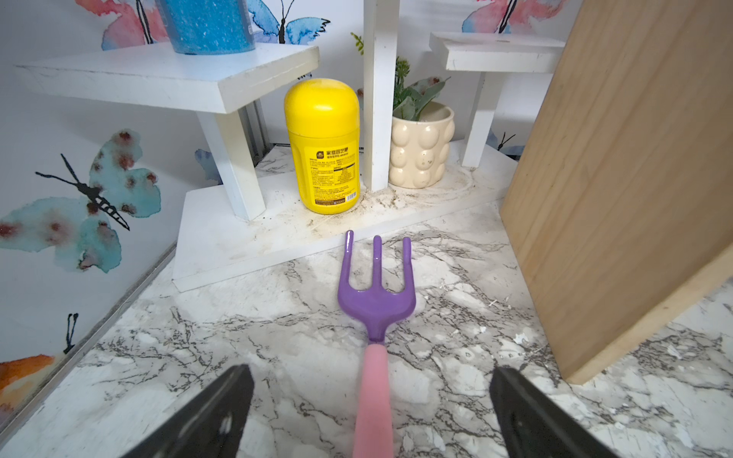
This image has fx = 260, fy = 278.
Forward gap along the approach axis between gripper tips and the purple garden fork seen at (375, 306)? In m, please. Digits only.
0.107
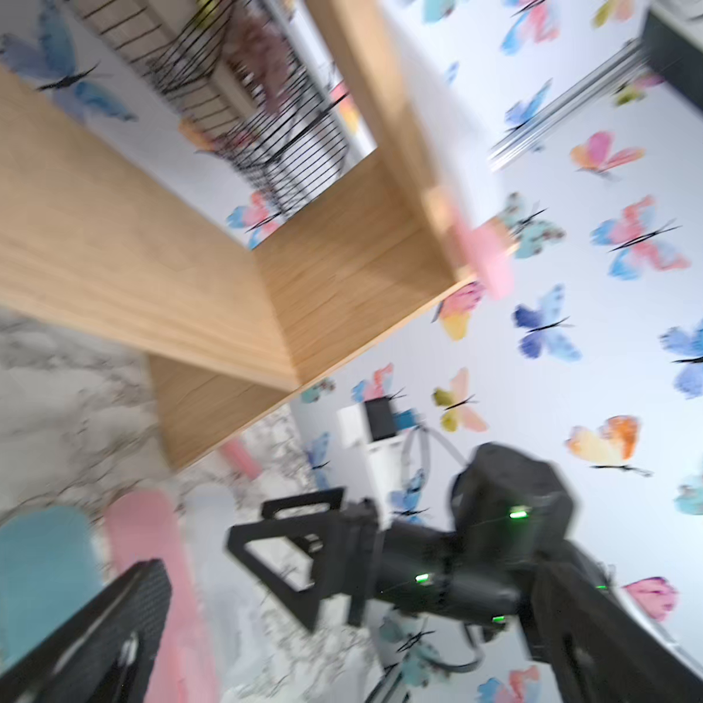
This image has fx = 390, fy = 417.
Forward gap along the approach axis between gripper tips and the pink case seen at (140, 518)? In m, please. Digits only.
0.254
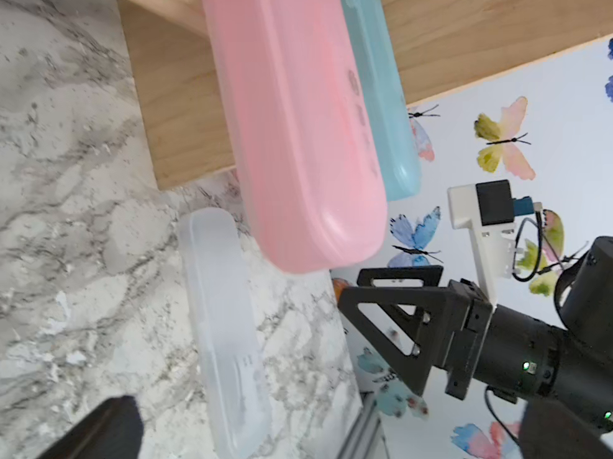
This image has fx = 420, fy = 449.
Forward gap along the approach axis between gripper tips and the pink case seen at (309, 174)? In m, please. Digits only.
0.030
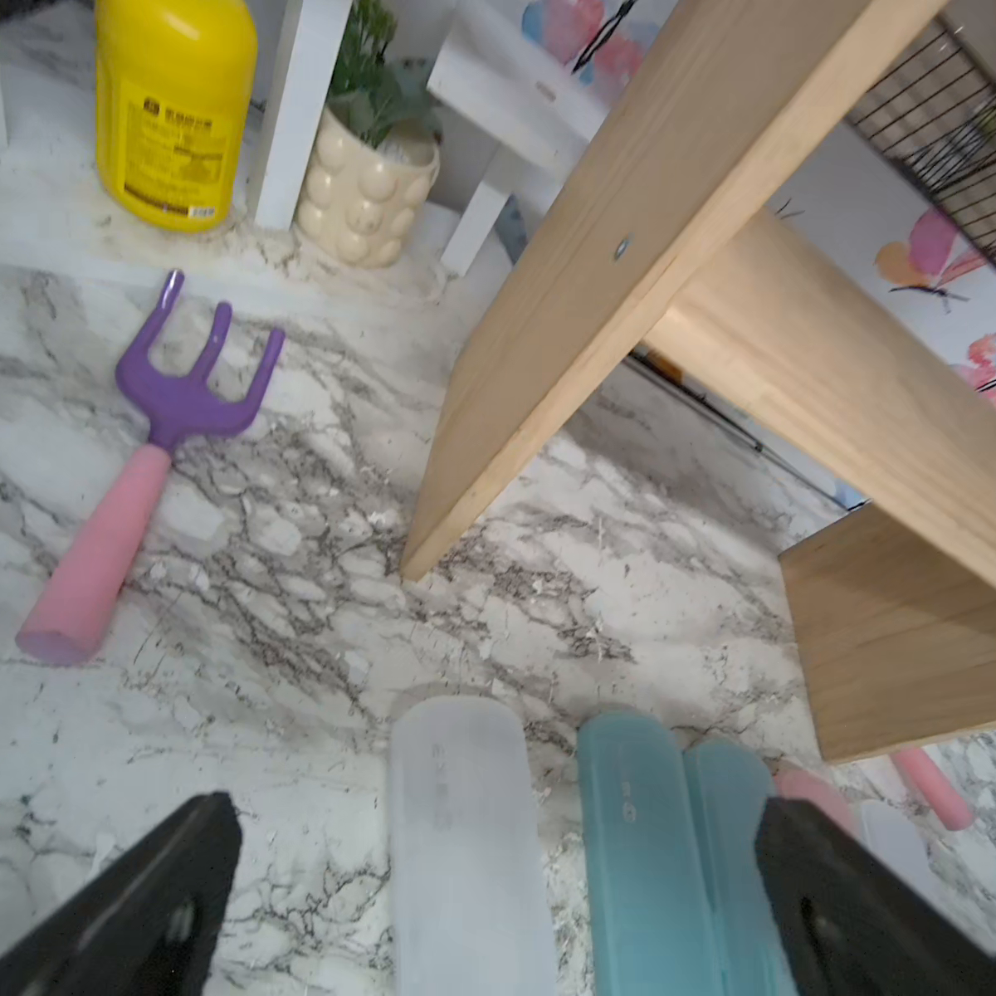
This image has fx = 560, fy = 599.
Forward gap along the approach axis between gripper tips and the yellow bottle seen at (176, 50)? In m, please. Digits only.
0.278
